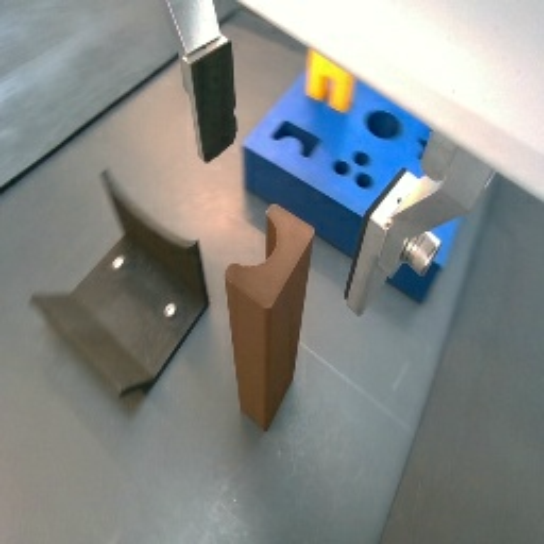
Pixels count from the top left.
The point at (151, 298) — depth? about 0.33 m
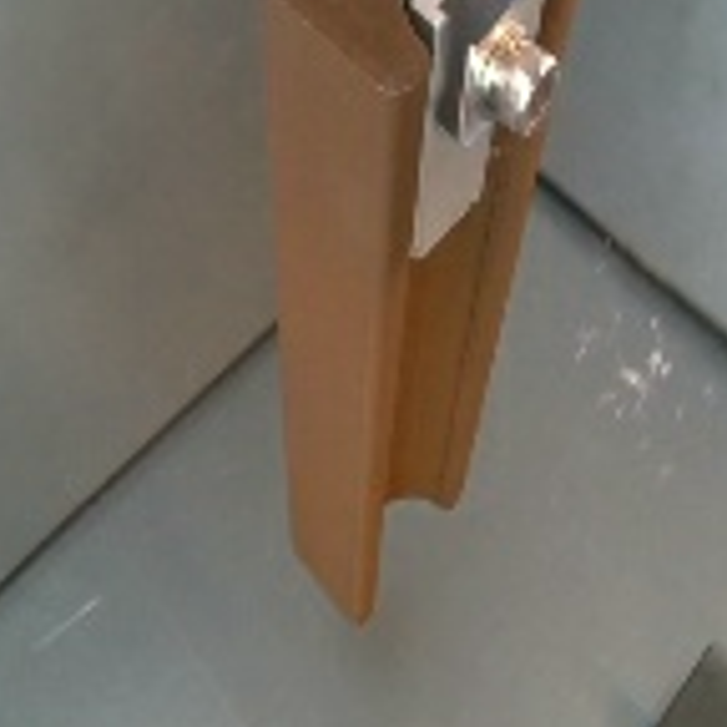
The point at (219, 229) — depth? about 0.36 m
